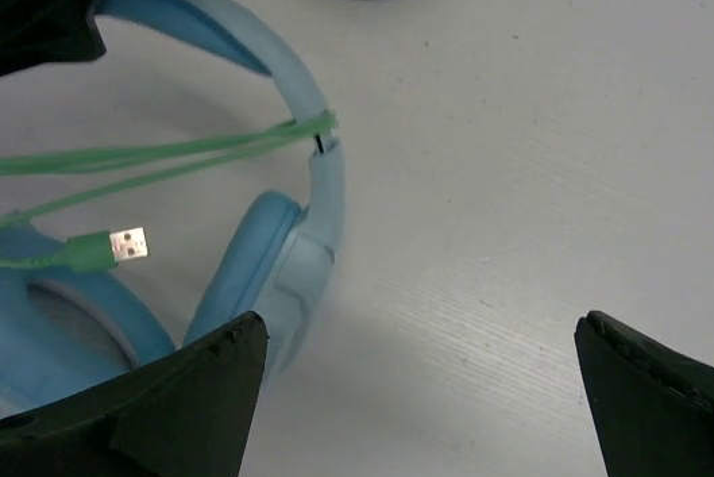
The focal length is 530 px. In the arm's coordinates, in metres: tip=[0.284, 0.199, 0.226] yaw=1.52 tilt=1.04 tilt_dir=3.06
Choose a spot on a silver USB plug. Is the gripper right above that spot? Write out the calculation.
Silver USB plug: pixel (126, 242)
Spot straight below the gripper: (409, 336)
Offset right in the image ≈ -0.121 m
Offset up in the image ≈ 0.037 m
Image right, in the arm's axes = (cos(yaw), sin(yaw)) = (cos(1.52), sin(1.52)) = (0.051, 0.999)
Image up, in the arm's axes = (-sin(yaw), cos(yaw)) = (-0.999, 0.051)
Move = offset right · image right + offset up · image up = -0.121 · (0.051, 0.999) + 0.037 · (-0.999, 0.051) = (-0.043, -0.119) m
New position = tip + move = (0.284, 0.199) + (-0.043, -0.119) = (0.241, 0.080) m
Distance to move = √((-0.043)² + (-0.119)²) = 0.127 m
Lined up (within 0.02 m)? 0.127 ≥ 0.02, so no
